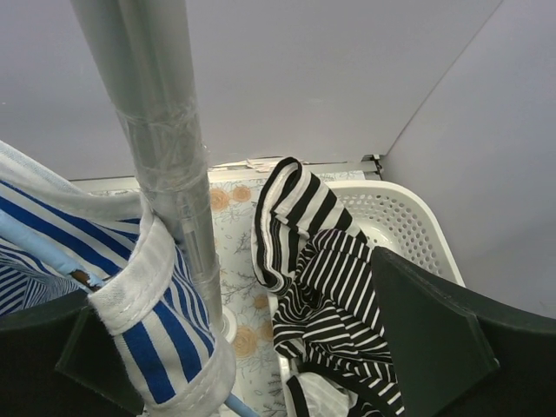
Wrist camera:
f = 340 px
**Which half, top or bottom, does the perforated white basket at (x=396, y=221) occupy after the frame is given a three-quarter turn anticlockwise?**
Bottom

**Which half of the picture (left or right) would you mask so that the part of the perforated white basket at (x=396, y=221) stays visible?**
Left

